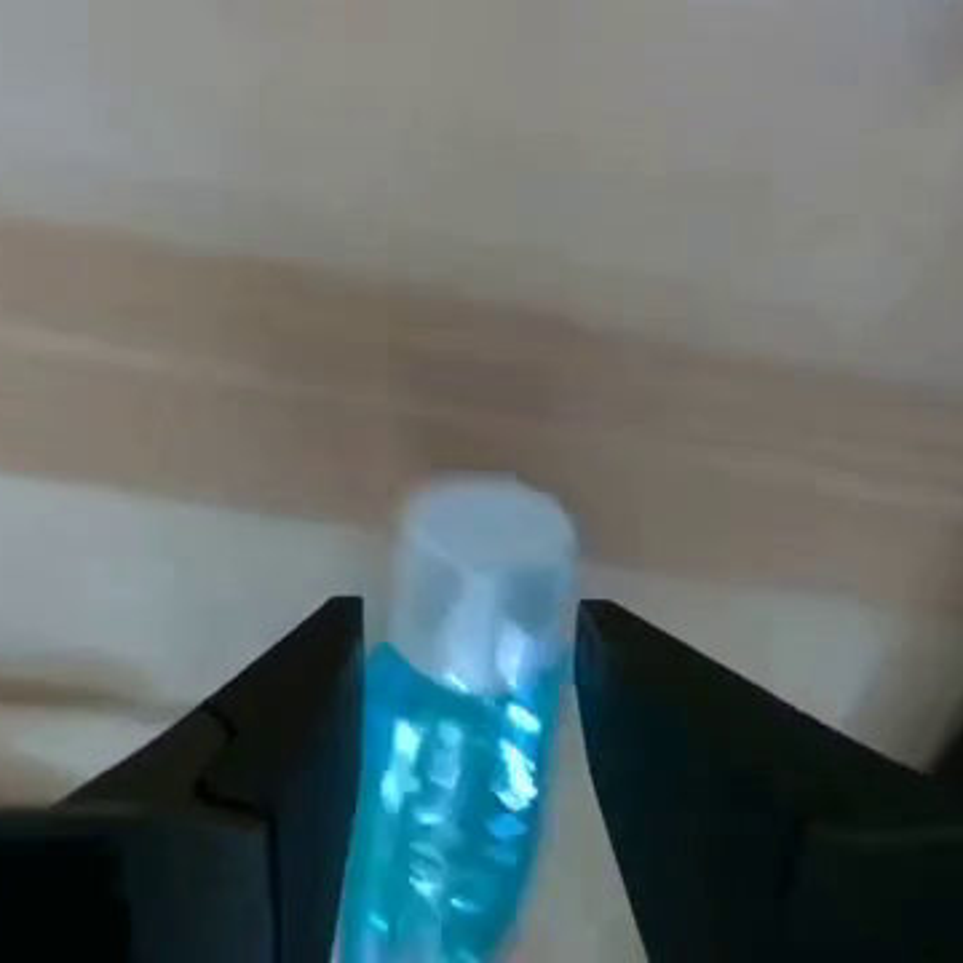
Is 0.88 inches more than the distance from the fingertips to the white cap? Yes
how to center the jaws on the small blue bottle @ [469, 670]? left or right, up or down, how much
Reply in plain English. I'd say 0.0 inches to the right and 0.4 inches down.
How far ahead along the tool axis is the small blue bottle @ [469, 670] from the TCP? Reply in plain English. 0.3 inches more.
